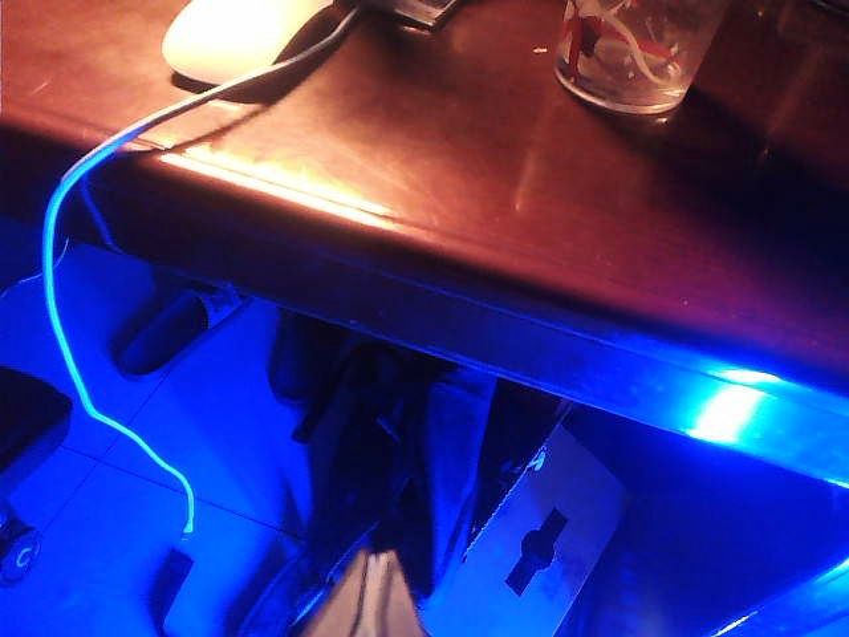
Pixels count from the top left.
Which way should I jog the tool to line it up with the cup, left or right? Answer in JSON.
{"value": "right"}
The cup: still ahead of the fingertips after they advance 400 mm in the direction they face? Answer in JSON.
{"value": false}
